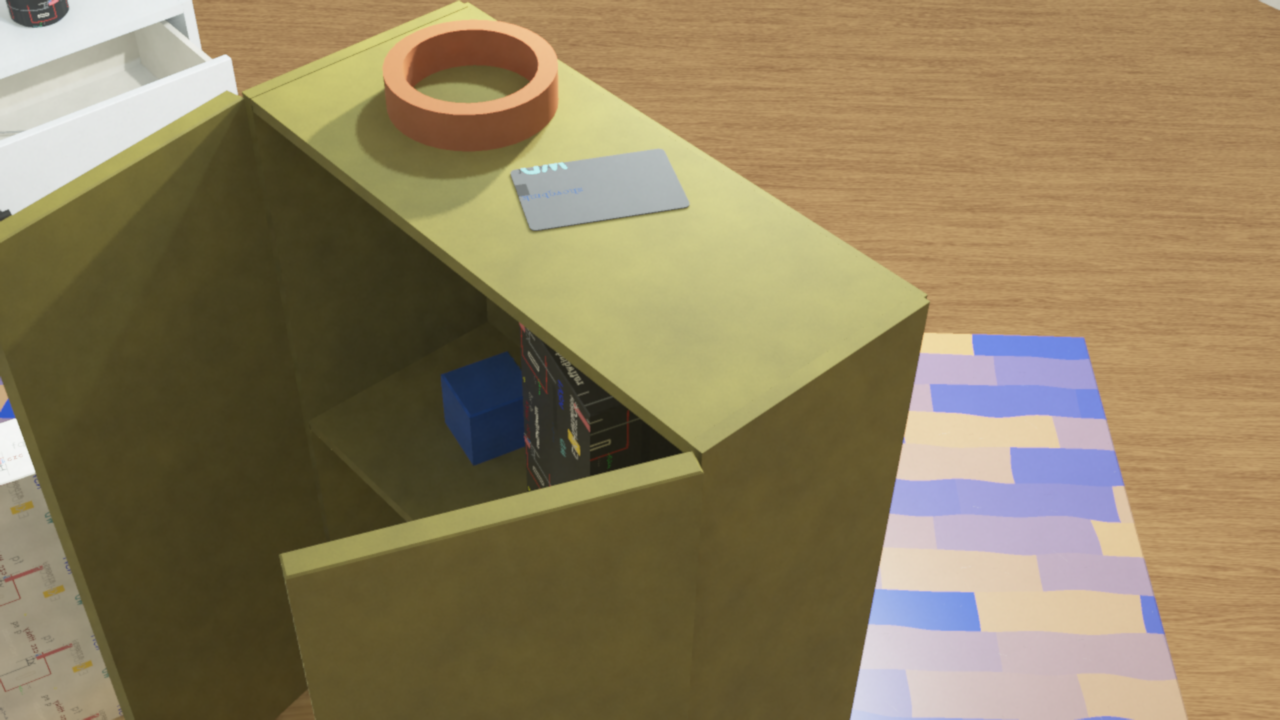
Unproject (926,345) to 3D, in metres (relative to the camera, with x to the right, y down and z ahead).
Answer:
(0.282, -0.014, 1.533)

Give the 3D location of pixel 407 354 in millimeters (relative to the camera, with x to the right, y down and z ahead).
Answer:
(-164, -4, 1098)

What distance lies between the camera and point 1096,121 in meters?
3.29

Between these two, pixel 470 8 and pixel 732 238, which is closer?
pixel 732 238

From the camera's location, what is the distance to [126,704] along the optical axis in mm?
1044

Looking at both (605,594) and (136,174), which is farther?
(136,174)

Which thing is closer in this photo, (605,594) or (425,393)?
(605,594)

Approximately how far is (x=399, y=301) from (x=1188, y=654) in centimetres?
162.7

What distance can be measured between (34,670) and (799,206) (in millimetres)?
2137

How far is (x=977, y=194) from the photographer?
3095 millimetres

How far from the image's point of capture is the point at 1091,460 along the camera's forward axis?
4.667ft

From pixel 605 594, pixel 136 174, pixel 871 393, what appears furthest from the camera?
pixel 136 174

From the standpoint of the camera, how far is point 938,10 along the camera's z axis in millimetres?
3612

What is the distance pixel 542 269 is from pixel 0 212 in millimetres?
1273

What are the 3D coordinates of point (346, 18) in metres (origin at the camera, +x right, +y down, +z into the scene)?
(-0.667, -0.776, 3.541)

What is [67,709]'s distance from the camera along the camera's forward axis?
3.831ft

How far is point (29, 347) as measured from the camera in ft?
2.74

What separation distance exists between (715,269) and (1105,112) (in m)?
2.75

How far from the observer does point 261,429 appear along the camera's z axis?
103.1 centimetres

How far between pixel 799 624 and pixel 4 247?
18.34 inches

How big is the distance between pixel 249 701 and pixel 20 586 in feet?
0.62

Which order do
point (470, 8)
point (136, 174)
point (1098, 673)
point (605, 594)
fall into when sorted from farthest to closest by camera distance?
point (1098, 673) > point (470, 8) > point (136, 174) > point (605, 594)

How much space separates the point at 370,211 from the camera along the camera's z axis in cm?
99.9
